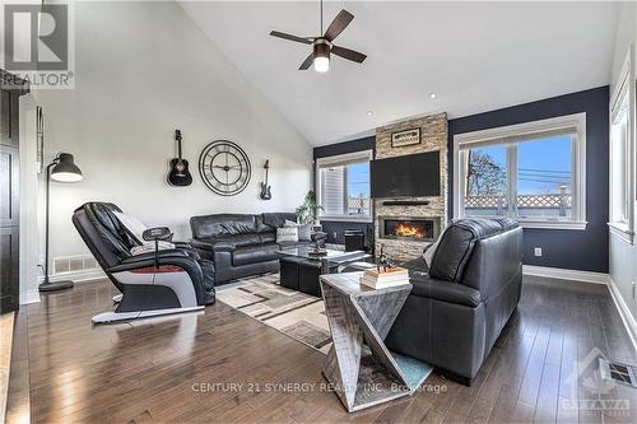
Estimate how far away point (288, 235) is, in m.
5.21
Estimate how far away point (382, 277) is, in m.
1.66
